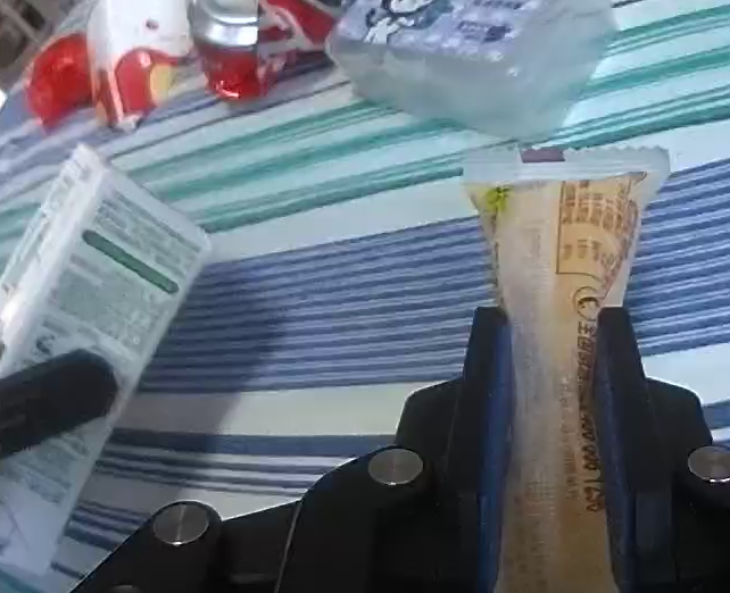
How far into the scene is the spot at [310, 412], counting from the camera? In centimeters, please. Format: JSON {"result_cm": 20.4}
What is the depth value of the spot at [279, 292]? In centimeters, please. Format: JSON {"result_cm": 23.2}
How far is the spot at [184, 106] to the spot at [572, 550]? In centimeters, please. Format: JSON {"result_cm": 28.0}
